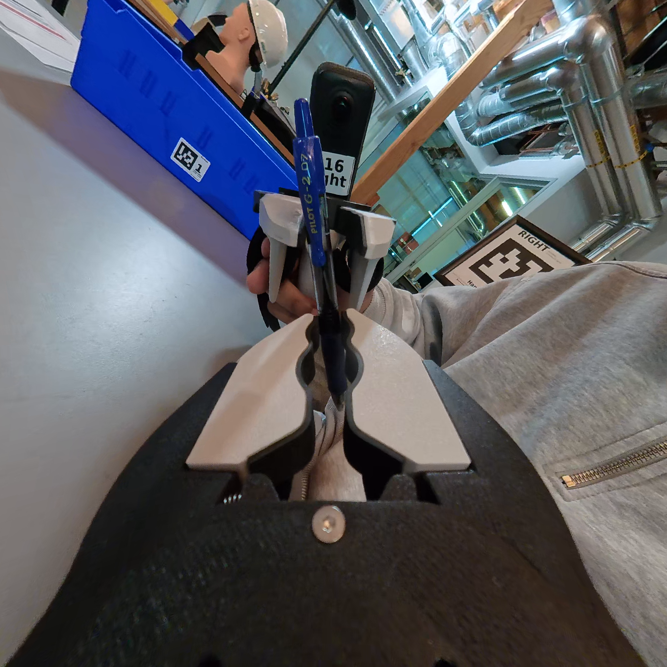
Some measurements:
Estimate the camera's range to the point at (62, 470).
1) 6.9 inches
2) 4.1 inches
2

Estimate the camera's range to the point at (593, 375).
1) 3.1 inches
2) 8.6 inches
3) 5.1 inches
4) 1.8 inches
2

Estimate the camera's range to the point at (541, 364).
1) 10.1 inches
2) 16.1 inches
1

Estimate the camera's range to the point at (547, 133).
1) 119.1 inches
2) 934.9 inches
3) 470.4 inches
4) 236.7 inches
1

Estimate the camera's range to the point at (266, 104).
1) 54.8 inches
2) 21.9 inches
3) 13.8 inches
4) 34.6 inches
1

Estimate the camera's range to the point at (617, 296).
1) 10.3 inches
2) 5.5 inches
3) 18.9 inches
1

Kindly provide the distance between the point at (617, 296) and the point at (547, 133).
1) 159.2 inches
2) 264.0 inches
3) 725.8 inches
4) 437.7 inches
1

